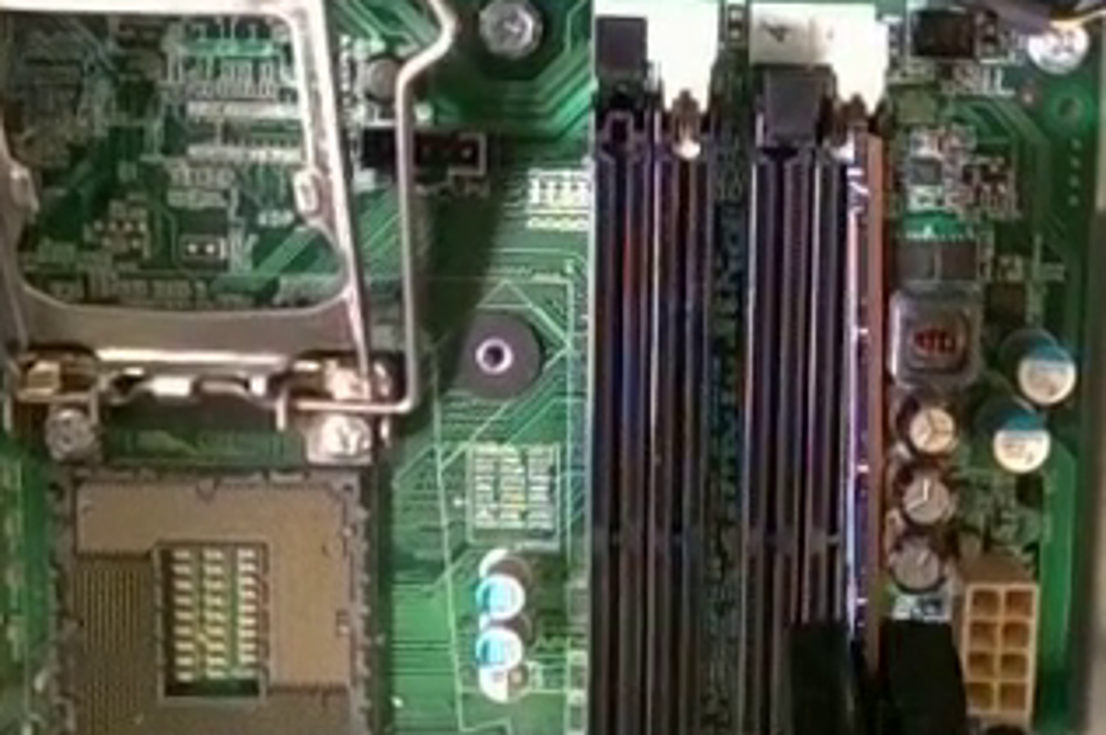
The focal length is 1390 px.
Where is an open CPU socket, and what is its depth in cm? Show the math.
Pixel: (194, 621)
Edges: (57, 621), (365, 621)
Size in pixels = 365 - 57 = 308 px
Physical size ≈ 4.1 cm
Distance = focal length * physical size / size in pixels = 1390 * 4.1 / 308 = 18.5 cm
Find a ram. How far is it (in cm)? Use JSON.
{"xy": [869, 446], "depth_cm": 17.7}
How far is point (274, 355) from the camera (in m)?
0.177
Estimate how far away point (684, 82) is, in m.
0.168
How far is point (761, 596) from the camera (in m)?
0.184
